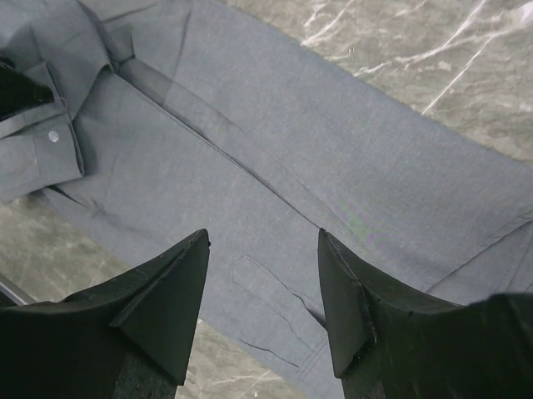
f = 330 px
The TCP must translate sideways to align with the grey cloth at (217, 126), by 4.4 cm to the left.
Aligning the TCP with the buttoned cuff at (39, 157) requires a shift to the left.
For the fingertips to be even with the grey cloth at (217, 126), the arm must advance 15.0 cm.
